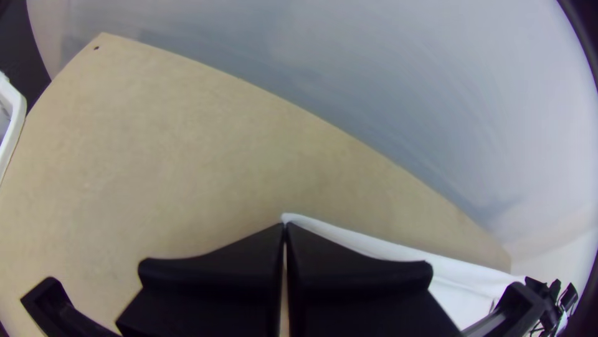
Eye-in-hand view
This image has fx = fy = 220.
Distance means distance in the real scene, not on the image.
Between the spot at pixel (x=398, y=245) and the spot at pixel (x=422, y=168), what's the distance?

Straight line: 28.2 cm.

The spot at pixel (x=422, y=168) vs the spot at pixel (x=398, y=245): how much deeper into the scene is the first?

Roughly 20.4 cm farther from the camera.

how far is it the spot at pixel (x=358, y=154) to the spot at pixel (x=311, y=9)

Looks like 18.4 cm.

